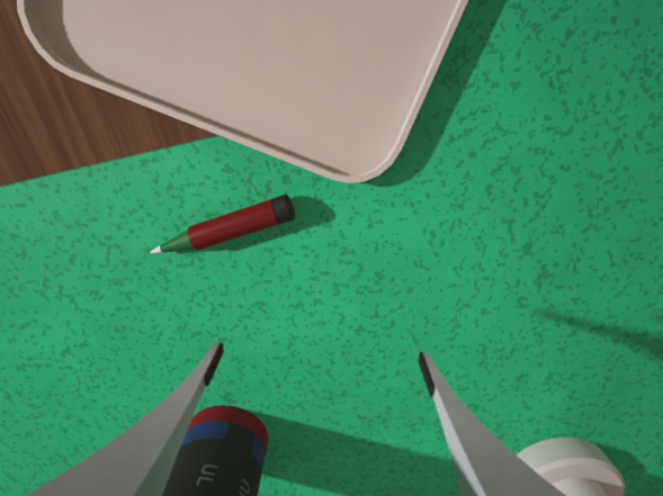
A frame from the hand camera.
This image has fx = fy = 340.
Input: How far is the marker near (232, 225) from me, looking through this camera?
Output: approx. 0.205 m
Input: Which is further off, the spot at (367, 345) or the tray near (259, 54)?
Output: the spot at (367, 345)
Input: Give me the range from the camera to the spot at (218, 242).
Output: approx. 0.212 m
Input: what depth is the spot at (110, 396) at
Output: approx. 0.274 m
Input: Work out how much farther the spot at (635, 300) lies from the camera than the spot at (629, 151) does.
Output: approx. 0.036 m
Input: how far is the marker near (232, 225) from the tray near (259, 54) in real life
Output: approx. 0.096 m
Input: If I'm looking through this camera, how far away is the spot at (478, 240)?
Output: approx. 0.226 m
